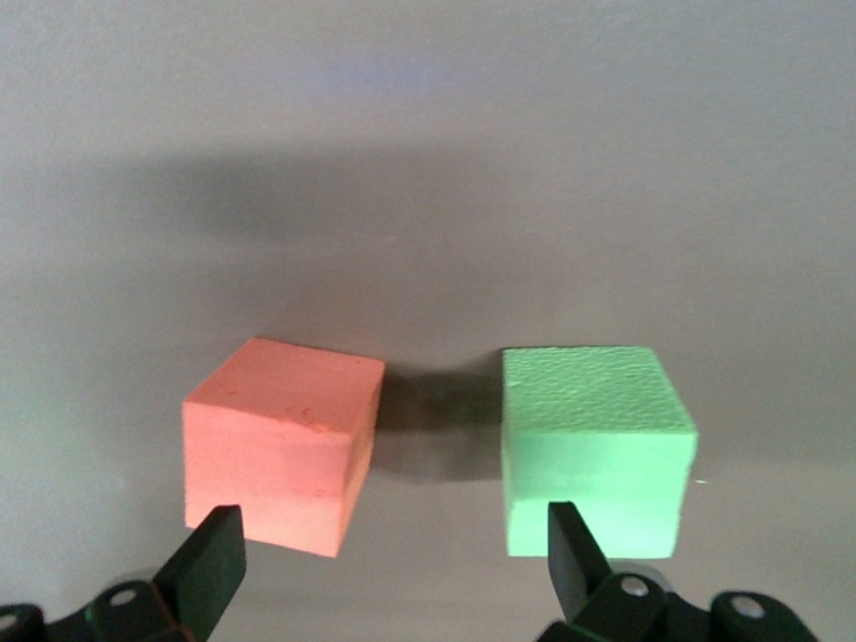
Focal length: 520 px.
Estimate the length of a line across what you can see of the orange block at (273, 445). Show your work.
True size ≈ 7.9 cm
Edge pixels: (257, 539), (292, 345)
Apparent size = sqrt((292 - 257)^2 + (539 - 345)^2) = 197 px
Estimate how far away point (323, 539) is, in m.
0.196
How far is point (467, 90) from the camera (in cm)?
17.6
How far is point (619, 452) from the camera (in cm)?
16.9
